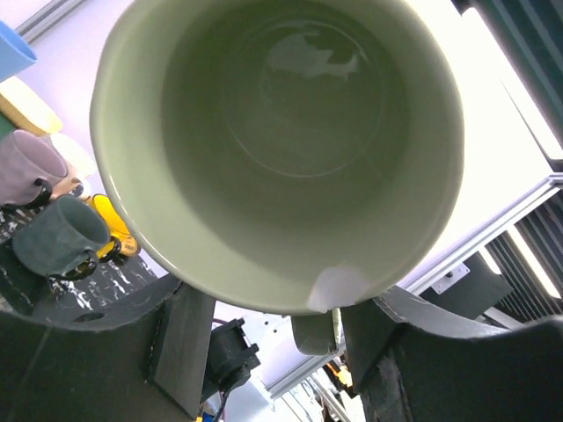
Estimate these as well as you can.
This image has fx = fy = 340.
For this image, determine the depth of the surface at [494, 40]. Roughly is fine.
97 in
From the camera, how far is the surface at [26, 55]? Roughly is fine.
24 in
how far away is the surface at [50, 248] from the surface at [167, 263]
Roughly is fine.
18 in
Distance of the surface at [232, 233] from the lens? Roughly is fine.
4 in
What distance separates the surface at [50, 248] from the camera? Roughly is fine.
17 in
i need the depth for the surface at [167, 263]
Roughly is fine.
4 in
